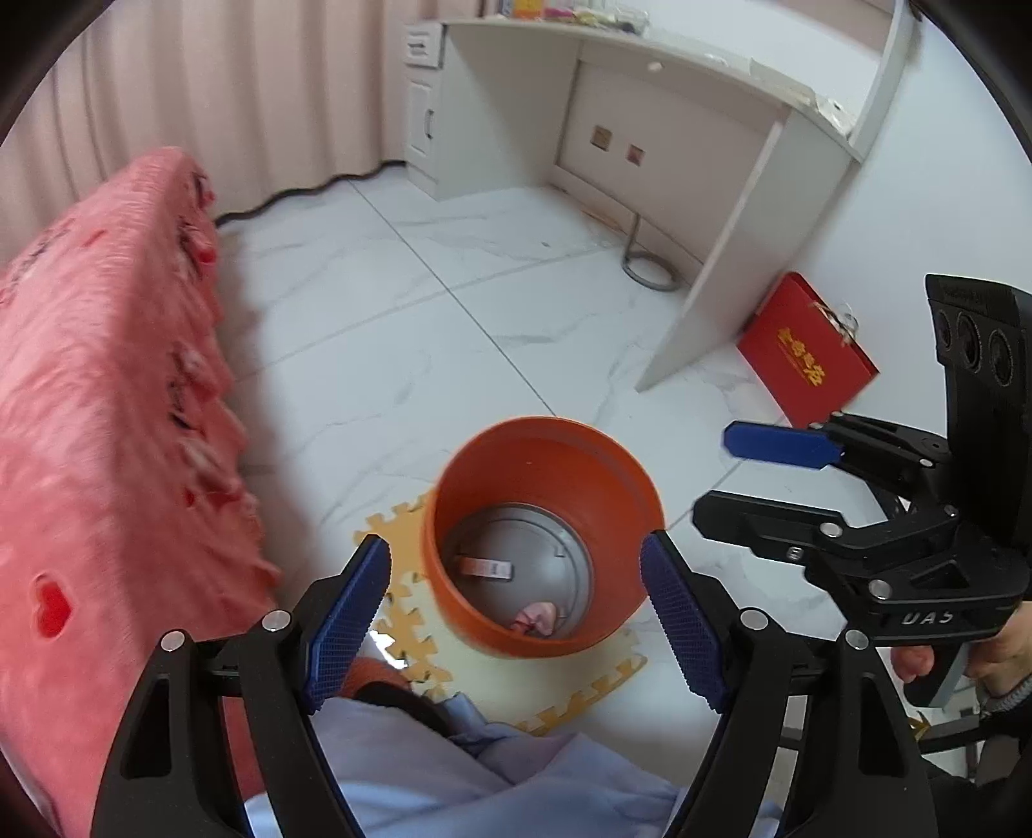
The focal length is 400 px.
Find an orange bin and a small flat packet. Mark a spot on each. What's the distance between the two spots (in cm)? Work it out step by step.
Orange bin: at (549, 445), depth ≈ 43.2 cm
Small flat packet: at (486, 568), depth ≈ 54.9 cm
Difference across the image ≈ 19.2 cm
Depth difference = 54.9 - 43.2 = 11.7 cm
Straight-line distance = √(difference across the image² + depth difference²) = √(19.2² + 11.7²) = 22.5 cm
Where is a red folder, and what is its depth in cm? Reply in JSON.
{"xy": [807, 352], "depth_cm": 80.7}
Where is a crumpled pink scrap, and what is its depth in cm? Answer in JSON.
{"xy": [536, 617], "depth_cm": 52.5}
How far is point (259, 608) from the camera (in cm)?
33.2
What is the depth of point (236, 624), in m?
0.284
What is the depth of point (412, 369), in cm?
84.7
